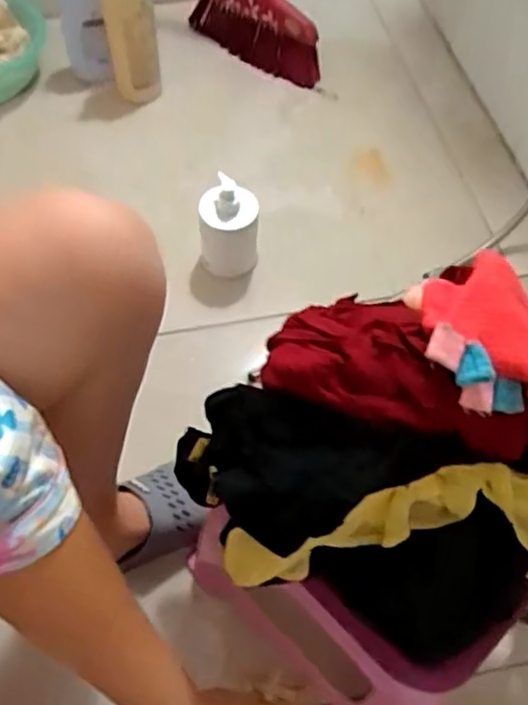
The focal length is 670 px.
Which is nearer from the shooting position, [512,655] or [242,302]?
[512,655]

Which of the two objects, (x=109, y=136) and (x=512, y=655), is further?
(x=109, y=136)

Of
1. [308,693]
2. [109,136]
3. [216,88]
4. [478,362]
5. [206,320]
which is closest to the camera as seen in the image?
[478,362]

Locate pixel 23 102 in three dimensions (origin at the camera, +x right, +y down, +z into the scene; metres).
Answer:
(-0.434, -0.450, 1.198)

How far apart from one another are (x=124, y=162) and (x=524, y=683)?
934 millimetres

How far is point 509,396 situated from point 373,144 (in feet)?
2.723

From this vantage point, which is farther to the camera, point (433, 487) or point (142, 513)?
point (142, 513)

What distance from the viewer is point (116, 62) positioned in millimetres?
1173

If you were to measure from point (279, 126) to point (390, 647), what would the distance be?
954mm

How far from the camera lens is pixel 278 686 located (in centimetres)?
73.2

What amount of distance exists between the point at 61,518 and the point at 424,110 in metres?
1.046

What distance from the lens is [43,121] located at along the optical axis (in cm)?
118.7

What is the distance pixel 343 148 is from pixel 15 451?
93.2 cm

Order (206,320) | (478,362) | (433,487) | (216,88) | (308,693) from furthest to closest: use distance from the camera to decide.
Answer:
(216,88) > (206,320) > (308,693) > (433,487) > (478,362)

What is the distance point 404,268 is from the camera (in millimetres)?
1042

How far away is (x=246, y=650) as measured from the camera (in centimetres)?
75.7

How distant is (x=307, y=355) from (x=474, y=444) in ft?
0.410

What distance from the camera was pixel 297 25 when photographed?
1213 millimetres

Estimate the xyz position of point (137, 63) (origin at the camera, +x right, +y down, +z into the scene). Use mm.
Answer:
(-216, -492, 1145)

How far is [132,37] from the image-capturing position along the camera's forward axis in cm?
111.7

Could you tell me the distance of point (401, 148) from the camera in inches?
45.66

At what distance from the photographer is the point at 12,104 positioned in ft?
3.937

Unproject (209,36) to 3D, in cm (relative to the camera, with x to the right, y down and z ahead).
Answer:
(-10.8, -61.4, 131.9)
